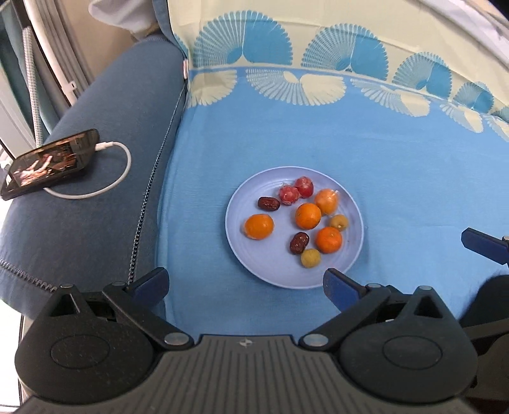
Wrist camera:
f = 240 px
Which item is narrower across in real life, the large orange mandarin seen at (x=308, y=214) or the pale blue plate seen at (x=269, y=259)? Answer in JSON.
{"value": "large orange mandarin"}
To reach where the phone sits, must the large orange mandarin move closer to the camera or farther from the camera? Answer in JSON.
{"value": "closer"}
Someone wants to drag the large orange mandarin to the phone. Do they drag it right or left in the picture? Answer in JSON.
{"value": "left"}
